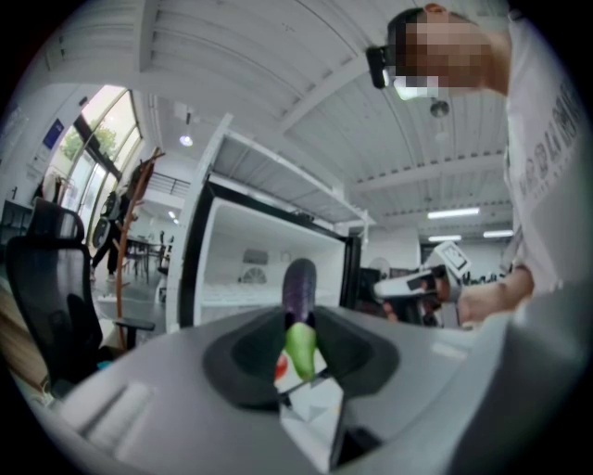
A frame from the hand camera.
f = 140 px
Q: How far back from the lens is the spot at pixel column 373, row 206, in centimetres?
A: Around 348.2 centimetres.
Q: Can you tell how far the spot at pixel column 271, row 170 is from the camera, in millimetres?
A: Around 1090 millimetres.
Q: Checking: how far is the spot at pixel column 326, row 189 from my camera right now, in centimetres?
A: Around 130.2 centimetres.
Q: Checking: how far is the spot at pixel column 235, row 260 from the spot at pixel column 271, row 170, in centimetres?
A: Around 93.1 centimetres.
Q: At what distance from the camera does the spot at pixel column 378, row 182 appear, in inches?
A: Around 94.0 inches.
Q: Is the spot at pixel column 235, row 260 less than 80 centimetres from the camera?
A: Yep.
